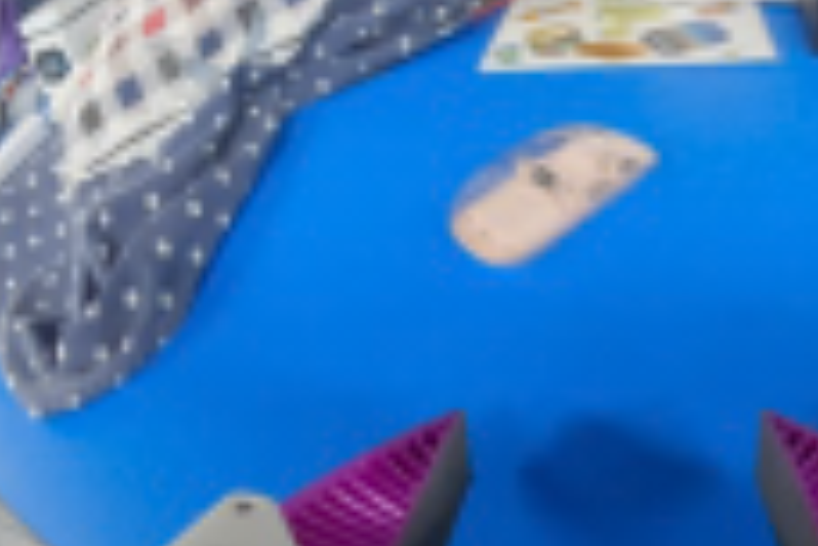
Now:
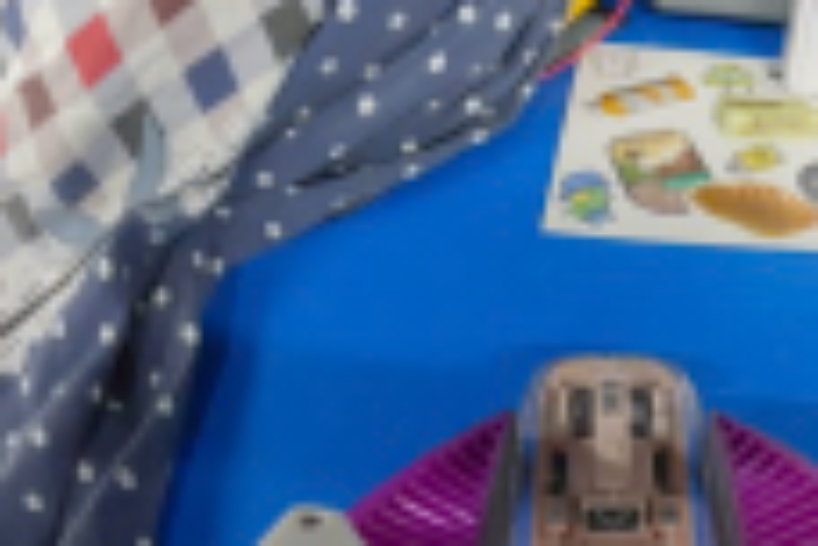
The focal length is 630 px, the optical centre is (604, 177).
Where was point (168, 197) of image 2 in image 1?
[265, 52]
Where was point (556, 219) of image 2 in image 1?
[487, 64]
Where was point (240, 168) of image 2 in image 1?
[307, 41]
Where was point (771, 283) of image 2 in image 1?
[610, 80]
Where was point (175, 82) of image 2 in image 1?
out of view
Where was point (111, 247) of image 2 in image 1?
[229, 76]
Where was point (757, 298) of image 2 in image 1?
[600, 85]
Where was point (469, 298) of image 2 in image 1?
[435, 100]
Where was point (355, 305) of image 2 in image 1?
[369, 112]
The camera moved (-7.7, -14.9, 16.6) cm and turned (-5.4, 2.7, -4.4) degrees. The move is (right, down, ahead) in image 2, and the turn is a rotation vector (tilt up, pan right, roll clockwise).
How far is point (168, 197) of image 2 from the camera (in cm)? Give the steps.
Match in image 1: (265, 52)
Lens distortion: too large to triangulate
Estimated depth ~ 20.2 cm
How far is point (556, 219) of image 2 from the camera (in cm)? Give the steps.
Match in image 1: (487, 64)
Lens distortion: small
Without the rotation = (487, 64) rotated by (5.4, -2.7, 4.4) degrees = (465, -10)
Parallax in y = -10 - 219 = -229 px
Pixels from centre = -10 - 177 = -187 px
Depth = (focal length * move down - pixels from centre * move ahead) / parallax = (630 * (-14.9) - (-187) * 16.6) / (-229) = (-9387 - (-3104.2)) / (-229) = -6282.8 / (-229) = 27.4 cm
